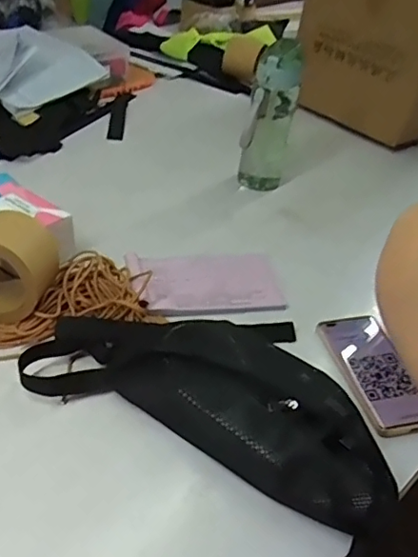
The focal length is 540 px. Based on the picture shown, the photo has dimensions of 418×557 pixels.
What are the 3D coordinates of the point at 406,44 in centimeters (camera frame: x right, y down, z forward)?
(34.5, -40.9, 104.7)

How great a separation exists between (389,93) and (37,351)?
88.3cm

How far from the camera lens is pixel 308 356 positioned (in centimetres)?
63.8

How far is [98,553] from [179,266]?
38.0 cm

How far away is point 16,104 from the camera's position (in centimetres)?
97.7

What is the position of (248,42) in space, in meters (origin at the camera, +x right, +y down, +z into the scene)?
(0.083, -0.514, 1.270)

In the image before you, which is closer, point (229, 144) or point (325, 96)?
point (229, 144)

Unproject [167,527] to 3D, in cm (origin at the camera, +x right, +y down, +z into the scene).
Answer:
(-3.6, 21.6, 44.8)

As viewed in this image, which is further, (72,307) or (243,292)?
(243,292)

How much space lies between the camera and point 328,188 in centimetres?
87.2

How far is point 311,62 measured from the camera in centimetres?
118.2

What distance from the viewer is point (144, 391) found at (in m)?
0.52

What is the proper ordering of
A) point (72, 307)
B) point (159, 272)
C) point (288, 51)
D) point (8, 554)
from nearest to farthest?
point (8, 554), point (72, 307), point (159, 272), point (288, 51)

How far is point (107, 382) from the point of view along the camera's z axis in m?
0.54

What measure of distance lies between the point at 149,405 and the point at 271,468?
5.28 inches

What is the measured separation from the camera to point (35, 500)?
45.2 cm

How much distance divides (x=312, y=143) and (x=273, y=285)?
1.841 feet

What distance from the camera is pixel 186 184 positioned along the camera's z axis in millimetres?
923

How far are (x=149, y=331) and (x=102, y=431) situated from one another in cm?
12.1

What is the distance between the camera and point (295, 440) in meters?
0.46

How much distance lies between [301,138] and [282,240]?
0.41 meters

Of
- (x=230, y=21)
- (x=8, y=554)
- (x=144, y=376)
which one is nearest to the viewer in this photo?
(x=8, y=554)

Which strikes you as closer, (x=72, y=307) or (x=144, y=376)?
(x=144, y=376)
